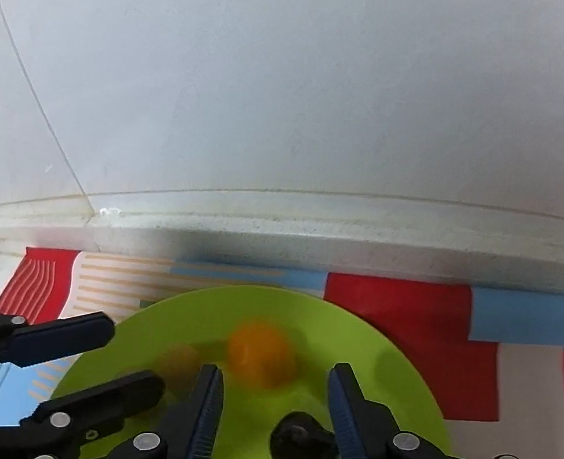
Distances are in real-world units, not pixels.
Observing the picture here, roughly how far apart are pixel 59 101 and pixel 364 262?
21.5cm

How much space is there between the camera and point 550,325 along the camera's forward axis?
0.16 m

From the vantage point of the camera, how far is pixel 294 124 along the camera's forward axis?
0.17 metres

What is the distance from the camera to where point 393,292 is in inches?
7.46

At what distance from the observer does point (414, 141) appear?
158mm

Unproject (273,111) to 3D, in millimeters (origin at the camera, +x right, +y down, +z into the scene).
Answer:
(-4, -58, 168)

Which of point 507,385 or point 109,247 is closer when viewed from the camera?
point 507,385

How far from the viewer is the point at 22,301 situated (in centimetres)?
24.3

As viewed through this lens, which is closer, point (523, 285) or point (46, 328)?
point (46, 328)

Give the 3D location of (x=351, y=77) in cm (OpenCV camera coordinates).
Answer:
(3.1, -6.8, 14.6)

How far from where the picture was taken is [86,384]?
0.17 meters

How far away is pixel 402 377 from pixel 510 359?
0.231ft

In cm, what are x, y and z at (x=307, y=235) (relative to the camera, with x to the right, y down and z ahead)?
(1.4, 0.3, 19.8)

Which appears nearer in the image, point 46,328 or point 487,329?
point 46,328

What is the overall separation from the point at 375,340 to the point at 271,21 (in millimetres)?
155

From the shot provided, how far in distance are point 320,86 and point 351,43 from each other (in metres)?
0.03

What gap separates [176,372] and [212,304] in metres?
0.05

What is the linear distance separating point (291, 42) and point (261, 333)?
0.14 m

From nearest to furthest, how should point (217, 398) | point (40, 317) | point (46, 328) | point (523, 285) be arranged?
point (217, 398), point (46, 328), point (523, 285), point (40, 317)

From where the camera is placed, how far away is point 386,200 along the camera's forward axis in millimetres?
185

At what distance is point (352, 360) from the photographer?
0.530 feet

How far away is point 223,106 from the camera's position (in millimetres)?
172

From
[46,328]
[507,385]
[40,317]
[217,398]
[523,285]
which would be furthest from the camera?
[40,317]
